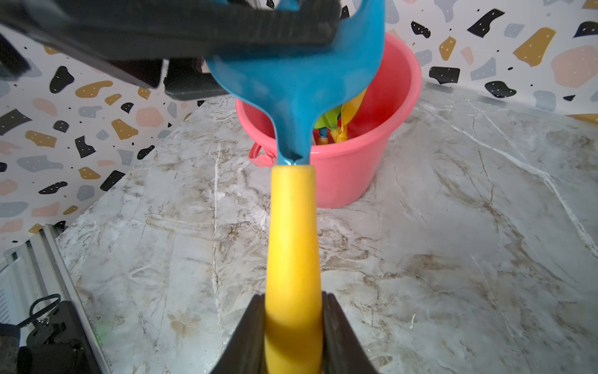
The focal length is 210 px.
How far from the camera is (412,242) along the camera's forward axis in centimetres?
30.7

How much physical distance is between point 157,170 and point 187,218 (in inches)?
6.51

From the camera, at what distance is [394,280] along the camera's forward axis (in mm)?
289

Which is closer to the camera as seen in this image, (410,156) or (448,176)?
(448,176)

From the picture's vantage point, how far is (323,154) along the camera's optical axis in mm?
198

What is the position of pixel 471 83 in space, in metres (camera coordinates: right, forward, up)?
(0.358, 0.423, 0.193)

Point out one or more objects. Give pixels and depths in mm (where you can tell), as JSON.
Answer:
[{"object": "pink bucket", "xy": [343, 174], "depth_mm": 249}, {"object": "yellow handle", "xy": [292, 227]}]

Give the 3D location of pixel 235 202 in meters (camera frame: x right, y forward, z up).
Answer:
(-0.113, 0.403, -0.030)

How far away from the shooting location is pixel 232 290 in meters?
0.327

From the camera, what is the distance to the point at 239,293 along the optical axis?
32.2 cm

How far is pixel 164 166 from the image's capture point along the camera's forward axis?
1.613 feet

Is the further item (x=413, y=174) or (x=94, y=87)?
(x=94, y=87)

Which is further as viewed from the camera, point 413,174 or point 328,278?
point 413,174

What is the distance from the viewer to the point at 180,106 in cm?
59.1

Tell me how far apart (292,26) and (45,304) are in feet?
1.938

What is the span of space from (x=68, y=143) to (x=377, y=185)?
0.644m

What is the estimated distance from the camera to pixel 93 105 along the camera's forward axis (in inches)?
17.97

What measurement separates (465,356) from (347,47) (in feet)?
1.088
